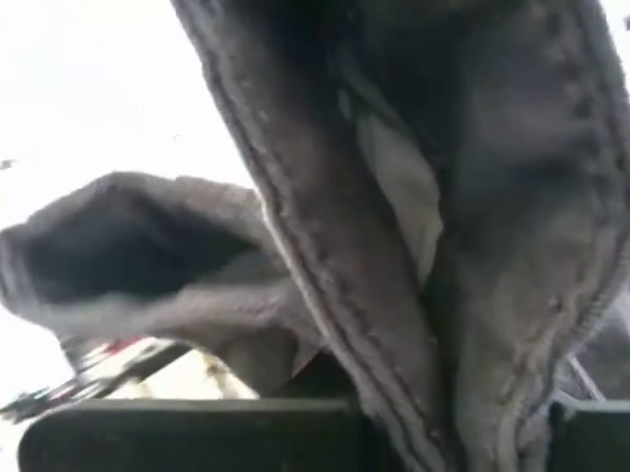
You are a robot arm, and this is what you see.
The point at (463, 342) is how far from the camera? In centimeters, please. Around 7.3 cm.
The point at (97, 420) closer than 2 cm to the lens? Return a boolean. False
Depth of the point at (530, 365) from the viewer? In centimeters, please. Estimated at 5.9 cm.
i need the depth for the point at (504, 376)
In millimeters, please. 58 mm or so.
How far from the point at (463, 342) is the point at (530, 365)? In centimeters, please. approx 1.5 cm
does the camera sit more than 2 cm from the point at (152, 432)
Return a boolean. True
